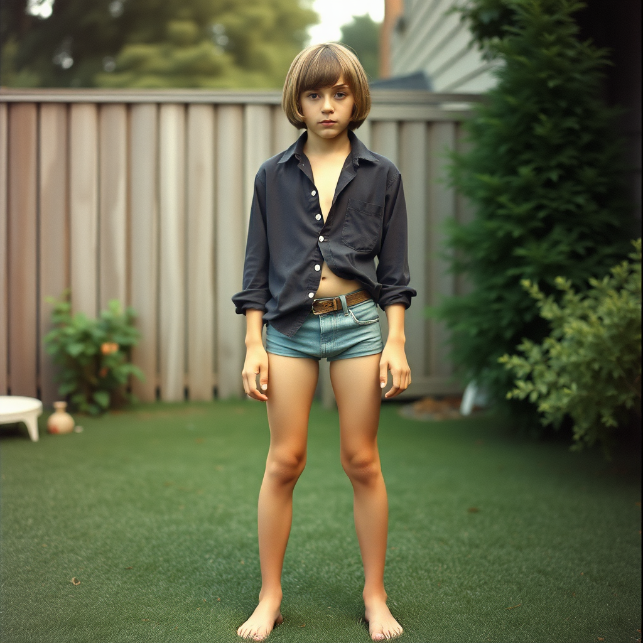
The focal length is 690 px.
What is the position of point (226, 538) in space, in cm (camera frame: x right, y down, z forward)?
(-37, 86, 274)

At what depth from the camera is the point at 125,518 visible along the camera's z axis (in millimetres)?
2896

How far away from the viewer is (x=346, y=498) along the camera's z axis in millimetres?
3209

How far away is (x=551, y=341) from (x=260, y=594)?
6.00 feet

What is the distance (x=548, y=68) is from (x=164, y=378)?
10.9ft

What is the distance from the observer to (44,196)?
16.2 feet

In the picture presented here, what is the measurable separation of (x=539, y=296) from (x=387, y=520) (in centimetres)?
164

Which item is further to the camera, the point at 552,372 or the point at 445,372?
the point at 445,372

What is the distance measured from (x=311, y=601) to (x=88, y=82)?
1544 cm

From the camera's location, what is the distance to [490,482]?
11.4 ft

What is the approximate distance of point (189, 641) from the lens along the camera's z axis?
195 centimetres

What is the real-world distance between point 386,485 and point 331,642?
1.51 m

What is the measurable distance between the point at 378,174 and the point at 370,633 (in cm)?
132

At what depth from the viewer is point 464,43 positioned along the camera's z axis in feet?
20.4

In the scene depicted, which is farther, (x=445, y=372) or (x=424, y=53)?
(x=424, y=53)

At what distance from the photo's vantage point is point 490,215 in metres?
4.20

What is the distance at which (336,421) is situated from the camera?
4703mm

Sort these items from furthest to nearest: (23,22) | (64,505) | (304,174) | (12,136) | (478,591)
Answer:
(23,22)
(12,136)
(64,505)
(478,591)
(304,174)

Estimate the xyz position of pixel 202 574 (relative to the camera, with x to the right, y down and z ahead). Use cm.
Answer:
(-41, 88, 240)

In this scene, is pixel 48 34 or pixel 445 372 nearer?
pixel 445 372

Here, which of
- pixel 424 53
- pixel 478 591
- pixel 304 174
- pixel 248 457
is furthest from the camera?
pixel 424 53

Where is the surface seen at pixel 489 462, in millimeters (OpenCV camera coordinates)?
(928, 779, 3816)

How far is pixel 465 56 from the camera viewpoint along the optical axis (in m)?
6.22
